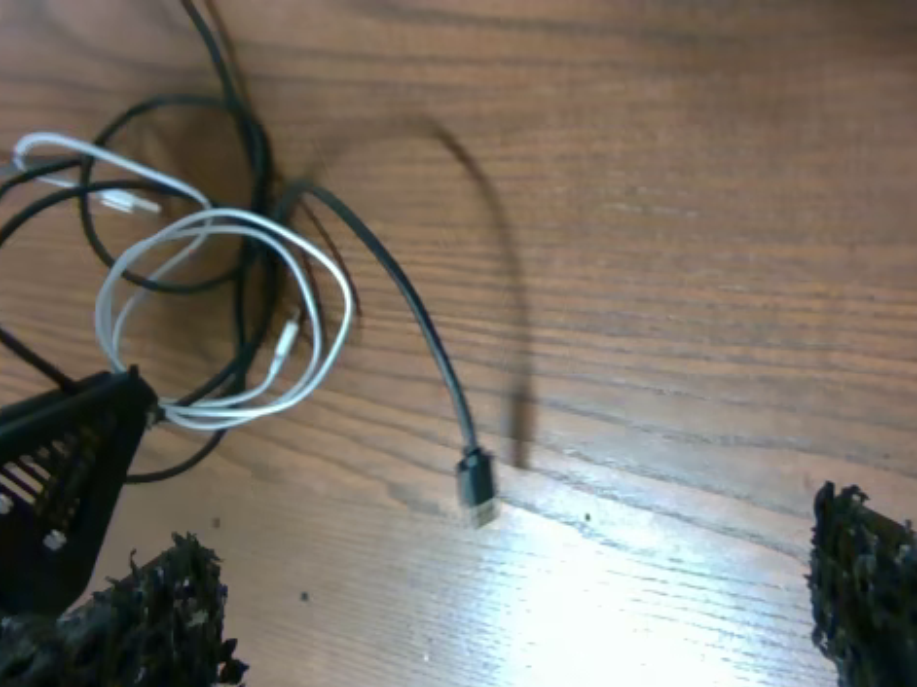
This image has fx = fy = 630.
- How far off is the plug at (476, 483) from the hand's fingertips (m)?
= 0.186
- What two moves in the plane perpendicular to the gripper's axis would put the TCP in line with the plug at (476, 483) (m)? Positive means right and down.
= [-0.009, 0.099]
